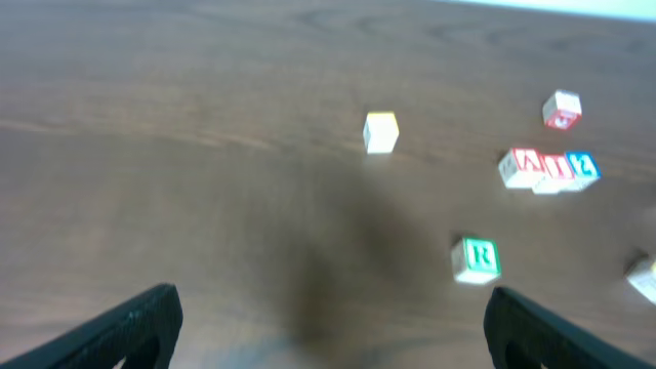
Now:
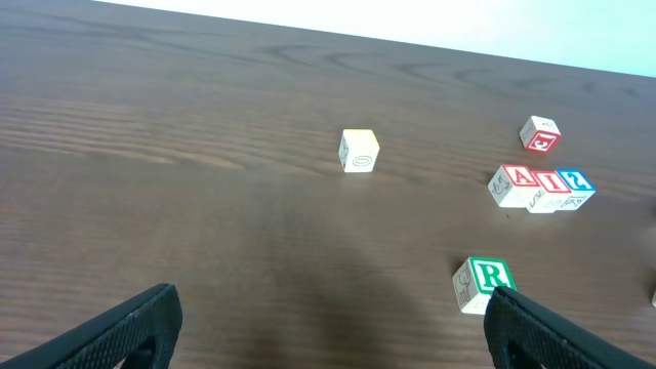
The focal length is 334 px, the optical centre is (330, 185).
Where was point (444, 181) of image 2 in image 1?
[457, 161]
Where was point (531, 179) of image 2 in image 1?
[538, 165]
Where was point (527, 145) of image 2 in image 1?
[547, 121]
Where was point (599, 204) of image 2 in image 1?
[604, 185]
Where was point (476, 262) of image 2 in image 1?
[469, 244]
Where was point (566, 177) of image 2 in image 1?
[573, 162]
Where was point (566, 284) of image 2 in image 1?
[551, 261]
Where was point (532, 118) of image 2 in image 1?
[556, 94]
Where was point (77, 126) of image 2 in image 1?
[137, 109]
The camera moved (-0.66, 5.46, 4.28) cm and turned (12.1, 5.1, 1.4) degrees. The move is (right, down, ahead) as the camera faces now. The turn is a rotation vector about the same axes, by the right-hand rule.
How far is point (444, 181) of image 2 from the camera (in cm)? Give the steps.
Same point in image 1: (457, 161)
Lens distortion: small
With the camera's turn undone = (457, 161) rotated by (-12.1, -5.1, -1.4) degrees = (425, 229)
Disparity in y = 229 - 181 = 48 px
Pixels from centre = 229 - 185 = 44 px
Depth = (focal length × move down - pixels from centre × move ahead) / disparity = (334 × 5.46 - 44 × 4.28) / 48 = (1823.64 - 188.32) / 48 = 1635.32 / 48 = 34.1 cm
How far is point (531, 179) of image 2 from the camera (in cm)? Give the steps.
Same point in image 1: (538, 165)
Lens distortion: small
With the camera's turn undone = (538, 165) rotated by (-12.1, -5.1, -1.4) degrees = (501, 231)
Disparity in y = 231 - 179 = 52 px
Pixels from centre = 231 - 185 = 46 px
Depth = (focal length × move down - pixels from centre × move ahead) / disparity = (334 × 5.46 - 46 × 4.28) / 52 = (1823.64 - 196.88) / 52 = 1626.76 / 52 = 31.3 cm
